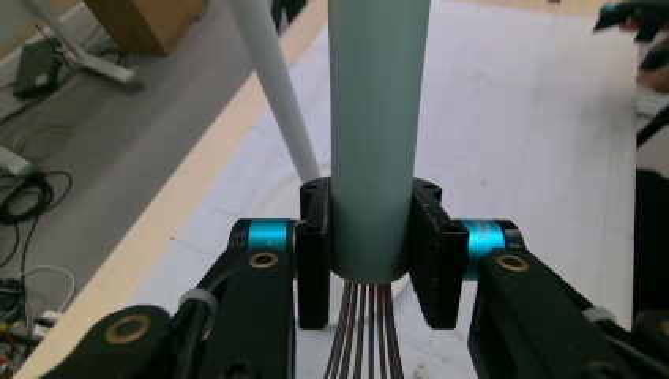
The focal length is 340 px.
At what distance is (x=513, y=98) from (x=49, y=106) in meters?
2.006

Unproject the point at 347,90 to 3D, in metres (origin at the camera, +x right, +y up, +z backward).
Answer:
(0.003, 0.023, -0.078)

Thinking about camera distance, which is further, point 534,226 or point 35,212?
point 35,212

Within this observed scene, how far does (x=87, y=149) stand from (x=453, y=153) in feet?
5.179

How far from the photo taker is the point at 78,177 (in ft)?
4.533

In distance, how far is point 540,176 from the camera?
0.430 meters

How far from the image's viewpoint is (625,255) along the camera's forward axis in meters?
0.369

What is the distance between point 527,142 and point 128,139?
1.523m

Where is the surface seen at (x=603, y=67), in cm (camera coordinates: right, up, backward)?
(40.6, 18.5, -51.4)

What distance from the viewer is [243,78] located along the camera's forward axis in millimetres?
1578

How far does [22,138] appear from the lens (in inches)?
60.72

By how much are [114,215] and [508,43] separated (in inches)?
53.24

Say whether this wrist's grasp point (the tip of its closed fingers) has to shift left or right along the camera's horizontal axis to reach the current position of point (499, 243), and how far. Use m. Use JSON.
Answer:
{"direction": "right", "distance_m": 0.027}

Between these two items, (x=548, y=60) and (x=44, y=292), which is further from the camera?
(x=44, y=292)

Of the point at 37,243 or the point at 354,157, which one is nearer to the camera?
the point at 354,157

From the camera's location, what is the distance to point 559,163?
1.432 feet

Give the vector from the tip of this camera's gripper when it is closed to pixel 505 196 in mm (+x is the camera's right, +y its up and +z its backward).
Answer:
(201, -1, -307)

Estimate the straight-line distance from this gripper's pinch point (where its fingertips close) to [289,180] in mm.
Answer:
350

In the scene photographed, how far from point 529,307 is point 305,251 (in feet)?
0.146

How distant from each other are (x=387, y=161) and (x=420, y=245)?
0.023 metres

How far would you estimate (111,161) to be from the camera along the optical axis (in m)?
1.404

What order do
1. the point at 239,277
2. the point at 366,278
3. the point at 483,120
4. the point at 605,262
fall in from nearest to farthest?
the point at 239,277
the point at 366,278
the point at 605,262
the point at 483,120

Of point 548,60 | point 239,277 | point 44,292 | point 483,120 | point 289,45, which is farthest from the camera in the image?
point 44,292

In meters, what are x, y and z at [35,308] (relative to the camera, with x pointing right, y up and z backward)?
(-0.980, -0.389, -1.113)

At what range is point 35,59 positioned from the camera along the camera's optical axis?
1.789 metres

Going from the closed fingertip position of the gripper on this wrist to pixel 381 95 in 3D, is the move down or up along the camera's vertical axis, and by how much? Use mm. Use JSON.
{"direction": "up", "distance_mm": 29}

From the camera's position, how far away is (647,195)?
1.372 ft
